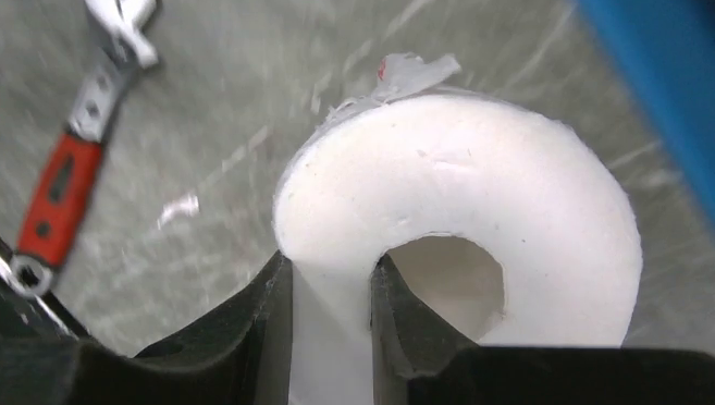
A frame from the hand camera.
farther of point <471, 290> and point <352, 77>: point <352, 77>
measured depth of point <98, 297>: 37.3 cm
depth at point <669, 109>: 37.2 cm
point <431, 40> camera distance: 36.7 cm
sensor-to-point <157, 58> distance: 35.6 cm
